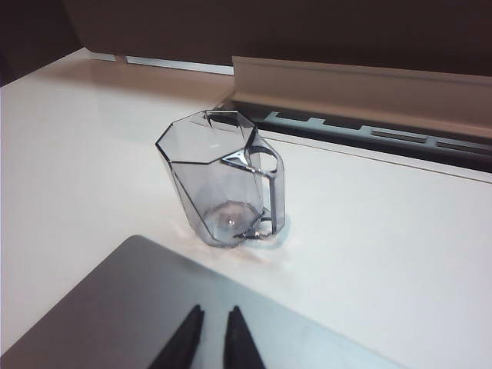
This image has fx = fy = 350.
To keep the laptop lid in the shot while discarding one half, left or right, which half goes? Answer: right
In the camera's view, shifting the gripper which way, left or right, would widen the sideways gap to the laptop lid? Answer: right
